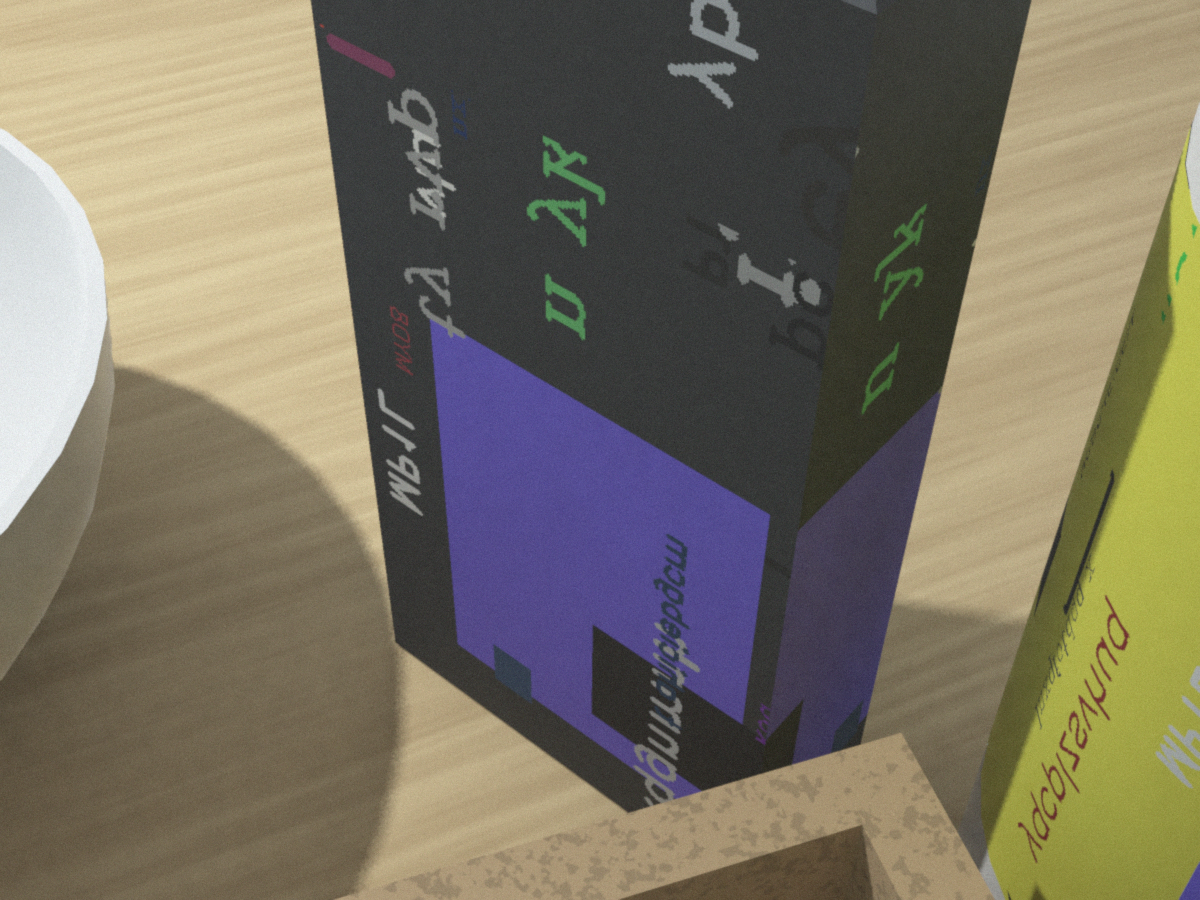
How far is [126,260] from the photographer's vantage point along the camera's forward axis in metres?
0.395

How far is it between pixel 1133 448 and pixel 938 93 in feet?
0.147

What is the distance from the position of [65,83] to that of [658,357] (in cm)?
30.8

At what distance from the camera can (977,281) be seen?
394 mm

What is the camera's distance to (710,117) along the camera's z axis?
175 mm

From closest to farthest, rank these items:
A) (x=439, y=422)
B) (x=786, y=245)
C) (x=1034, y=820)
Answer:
1. (x=786, y=245)
2. (x=1034, y=820)
3. (x=439, y=422)

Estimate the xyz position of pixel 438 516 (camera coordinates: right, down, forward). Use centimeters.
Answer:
(-2.8, 1.1, 27.0)

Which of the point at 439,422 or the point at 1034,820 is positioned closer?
the point at 1034,820

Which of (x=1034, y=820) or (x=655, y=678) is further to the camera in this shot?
(x=655, y=678)

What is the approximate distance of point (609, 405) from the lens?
0.218 m

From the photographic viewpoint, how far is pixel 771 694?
0.232 m

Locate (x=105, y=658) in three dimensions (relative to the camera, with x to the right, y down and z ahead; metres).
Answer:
(-0.097, 0.041, 0.309)

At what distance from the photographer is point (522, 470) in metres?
0.243

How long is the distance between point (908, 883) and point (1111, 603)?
43 mm

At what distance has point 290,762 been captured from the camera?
0.293m

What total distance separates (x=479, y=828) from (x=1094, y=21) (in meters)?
0.330

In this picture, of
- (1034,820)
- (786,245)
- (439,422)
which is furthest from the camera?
(439,422)

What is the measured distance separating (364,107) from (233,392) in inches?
6.23

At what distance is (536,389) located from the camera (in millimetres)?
228

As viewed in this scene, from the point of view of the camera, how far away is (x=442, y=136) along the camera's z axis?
0.685ft

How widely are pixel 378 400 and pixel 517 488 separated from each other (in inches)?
1.22

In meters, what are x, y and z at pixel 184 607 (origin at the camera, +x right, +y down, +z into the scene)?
(-0.084, 0.032, 0.318)
